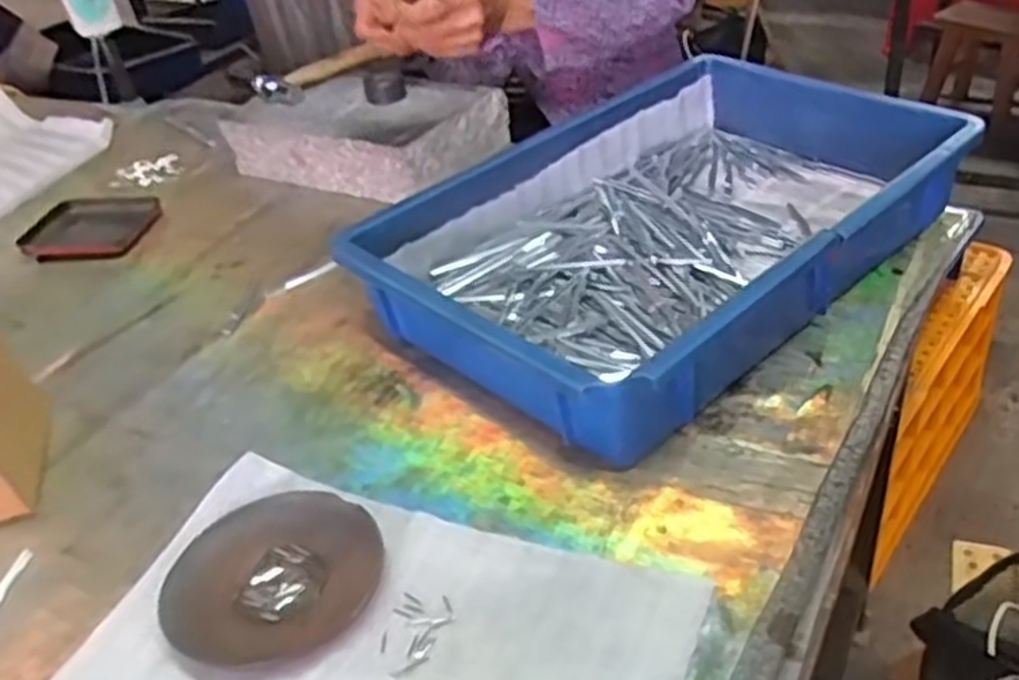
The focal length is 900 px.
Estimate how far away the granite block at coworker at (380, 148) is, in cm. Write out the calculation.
Endpoints: (220, 120), (509, 145)
Actual span ≈ 29.0 cm
Span in pixels = √((509 − 220)² + (145 − 120)²) = 290 px
Depth = focal length × actual span ÷ span in pixels = 900 × 29.0 ÷ 290 = 90.0 cm
